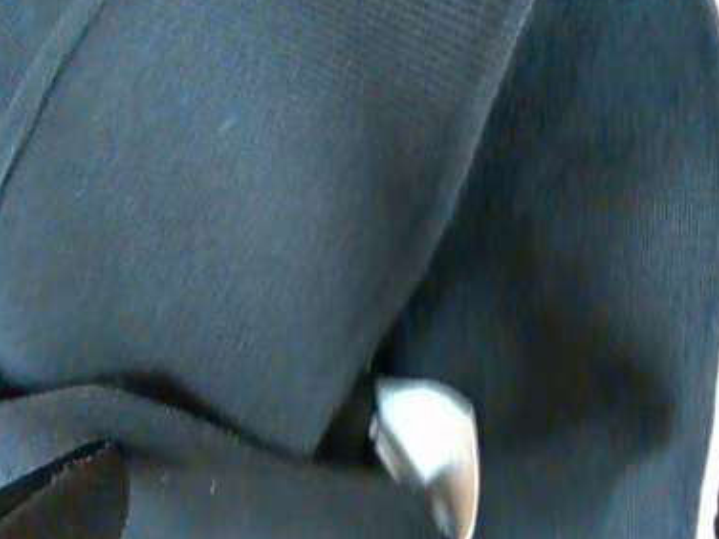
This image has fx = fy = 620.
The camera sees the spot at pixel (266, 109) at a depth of 9.6 cm.
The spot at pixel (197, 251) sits 10.3 cm from the camera.
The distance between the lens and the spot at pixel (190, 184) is 10.1 cm.
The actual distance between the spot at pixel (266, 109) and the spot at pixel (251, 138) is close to 0.5 cm.
